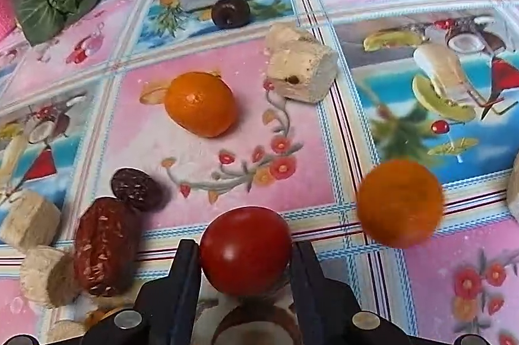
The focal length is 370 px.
Judged by distance to the camera, the tangerine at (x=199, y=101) versus the tomato at (x=245, y=245) is farther.
The vertical direction in the picture that takes the tomato at (x=245, y=245) to the tangerine is up.
